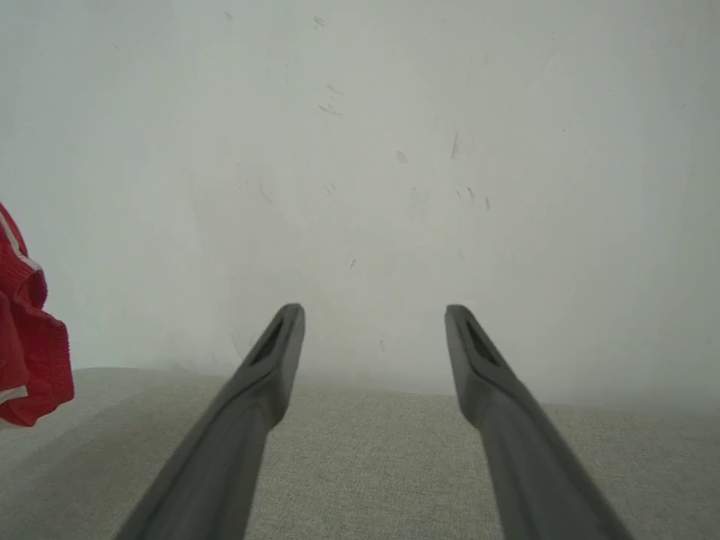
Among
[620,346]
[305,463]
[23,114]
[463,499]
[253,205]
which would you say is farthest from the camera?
[23,114]

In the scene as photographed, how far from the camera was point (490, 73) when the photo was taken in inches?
13.09

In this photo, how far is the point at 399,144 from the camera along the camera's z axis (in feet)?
1.253

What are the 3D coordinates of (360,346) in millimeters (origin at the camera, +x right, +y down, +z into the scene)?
(0, 100, 490)

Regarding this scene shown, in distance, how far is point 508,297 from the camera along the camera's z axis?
0.398 metres

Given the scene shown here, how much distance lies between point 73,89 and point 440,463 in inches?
25.11

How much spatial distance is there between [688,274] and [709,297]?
3.2cm

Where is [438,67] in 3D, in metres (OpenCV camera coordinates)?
(0.074, -0.193, 0.345)

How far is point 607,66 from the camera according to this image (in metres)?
0.300

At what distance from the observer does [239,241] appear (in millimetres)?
498

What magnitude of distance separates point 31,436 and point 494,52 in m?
0.602

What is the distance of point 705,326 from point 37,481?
0.639 meters

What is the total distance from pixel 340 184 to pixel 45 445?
405 mm

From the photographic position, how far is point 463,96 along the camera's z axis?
34.6 centimetres

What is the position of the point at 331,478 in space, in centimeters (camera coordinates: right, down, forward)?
(-2.3, 16.7, 29.7)

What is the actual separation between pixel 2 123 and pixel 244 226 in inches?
18.18

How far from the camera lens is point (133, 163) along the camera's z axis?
0.513 m

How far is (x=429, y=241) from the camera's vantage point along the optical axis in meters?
0.407

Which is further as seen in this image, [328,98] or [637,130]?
[328,98]

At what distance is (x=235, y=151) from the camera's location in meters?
0.454

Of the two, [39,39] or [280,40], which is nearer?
[280,40]

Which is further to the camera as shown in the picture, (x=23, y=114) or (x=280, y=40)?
(x=23, y=114)

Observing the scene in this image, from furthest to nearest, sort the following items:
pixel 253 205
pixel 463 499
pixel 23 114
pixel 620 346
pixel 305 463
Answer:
1. pixel 23 114
2. pixel 253 205
3. pixel 620 346
4. pixel 305 463
5. pixel 463 499
